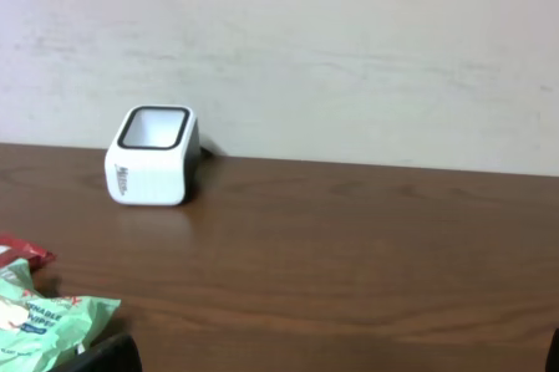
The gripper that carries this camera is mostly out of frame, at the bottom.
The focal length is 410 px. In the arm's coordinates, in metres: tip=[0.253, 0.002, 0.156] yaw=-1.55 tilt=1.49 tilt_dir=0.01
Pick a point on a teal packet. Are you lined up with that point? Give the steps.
Teal packet: at (15, 331)
Where the gripper would land, going straight down: below the picture
Gap right in the picture ≈ -0.202 m
Gap up in the picture ≈ 0.123 m
Picture right, in the arm's axes = (cos(yaw), sin(yaw)) = (cos(-1.55), sin(-1.55)) = (0.021, -1.000)
Picture up, in the arm's axes = (-sin(yaw), cos(yaw)) = (1.000, 0.021)
Move = gap right × picture right + gap up × picture up = -0.202 × (0.021, -1.000) + 0.123 × (1.000, 0.021) = (0.119, 0.205) m
Goal = tip + move = (0.253, 0.002) + (0.119, 0.205) = (0.372, 0.207) m
Length of the move = √(0.119² + 0.205²) = 0.237 m
Lined up (within 0.02 m)? 0.237 ≥ 0.02, so no
